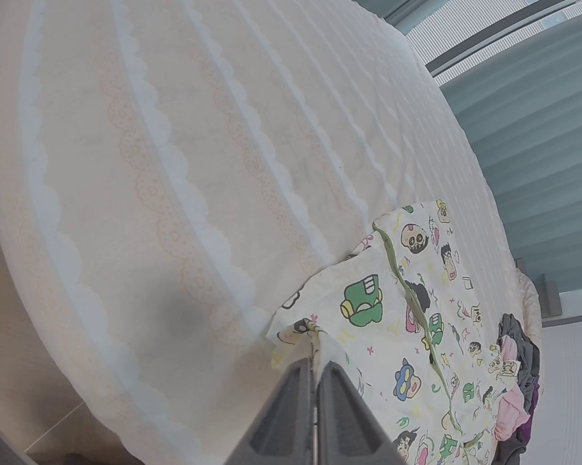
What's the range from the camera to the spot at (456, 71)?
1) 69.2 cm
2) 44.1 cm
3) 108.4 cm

3)

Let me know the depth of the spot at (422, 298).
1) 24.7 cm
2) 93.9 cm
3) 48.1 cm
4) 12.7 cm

1)

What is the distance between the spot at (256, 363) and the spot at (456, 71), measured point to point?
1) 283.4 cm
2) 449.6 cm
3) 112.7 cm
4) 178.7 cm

4)

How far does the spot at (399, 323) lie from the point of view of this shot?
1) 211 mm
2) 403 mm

1)

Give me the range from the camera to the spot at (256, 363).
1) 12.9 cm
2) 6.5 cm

1)

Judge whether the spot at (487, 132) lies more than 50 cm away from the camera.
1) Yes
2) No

1)

